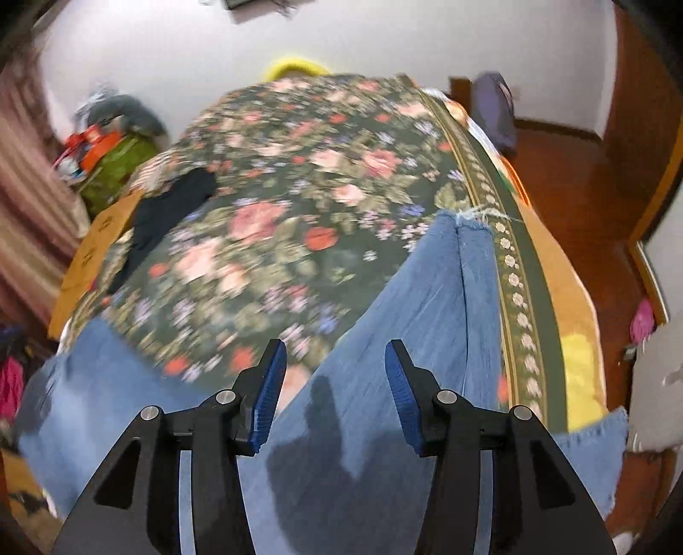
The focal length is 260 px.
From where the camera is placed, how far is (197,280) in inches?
9.90

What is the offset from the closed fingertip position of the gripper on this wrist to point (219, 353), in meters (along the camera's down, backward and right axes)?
(0.024, -0.076, -0.101)

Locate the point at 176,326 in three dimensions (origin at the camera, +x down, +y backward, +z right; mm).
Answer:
(43, -227, -158)

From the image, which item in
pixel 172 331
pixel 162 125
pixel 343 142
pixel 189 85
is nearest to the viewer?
pixel 172 331

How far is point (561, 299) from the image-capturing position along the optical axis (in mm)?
186

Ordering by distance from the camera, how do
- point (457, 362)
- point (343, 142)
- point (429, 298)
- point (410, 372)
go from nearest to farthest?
point (410, 372) < point (457, 362) < point (429, 298) < point (343, 142)

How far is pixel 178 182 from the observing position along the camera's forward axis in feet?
1.605

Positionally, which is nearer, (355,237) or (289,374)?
(289,374)

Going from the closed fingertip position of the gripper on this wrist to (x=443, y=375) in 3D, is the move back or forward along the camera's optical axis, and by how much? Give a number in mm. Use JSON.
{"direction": "forward", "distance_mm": 35}

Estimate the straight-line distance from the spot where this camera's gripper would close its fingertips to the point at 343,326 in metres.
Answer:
0.094

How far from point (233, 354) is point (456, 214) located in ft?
0.785

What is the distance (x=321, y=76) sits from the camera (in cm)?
51.6

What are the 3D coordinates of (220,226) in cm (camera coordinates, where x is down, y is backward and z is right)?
(-6.5, -28.2, -13.4)

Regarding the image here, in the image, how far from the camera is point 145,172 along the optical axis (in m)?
0.808

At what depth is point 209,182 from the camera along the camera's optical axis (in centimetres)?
46.1

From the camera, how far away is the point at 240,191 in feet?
1.061

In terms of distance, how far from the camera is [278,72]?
1.037m

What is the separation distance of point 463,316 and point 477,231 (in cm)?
8.4

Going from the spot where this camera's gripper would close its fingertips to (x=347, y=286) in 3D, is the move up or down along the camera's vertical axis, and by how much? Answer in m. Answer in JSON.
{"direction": "up", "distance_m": 0.033}

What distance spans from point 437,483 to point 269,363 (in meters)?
0.072

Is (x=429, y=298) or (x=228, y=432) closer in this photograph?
(x=228, y=432)

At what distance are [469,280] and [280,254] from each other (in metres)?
0.178

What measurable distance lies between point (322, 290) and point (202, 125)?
623 mm

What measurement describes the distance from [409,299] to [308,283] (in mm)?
97

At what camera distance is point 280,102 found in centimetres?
50.5

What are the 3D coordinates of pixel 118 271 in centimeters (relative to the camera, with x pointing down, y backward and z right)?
(-2.4, -40.7, -44.7)
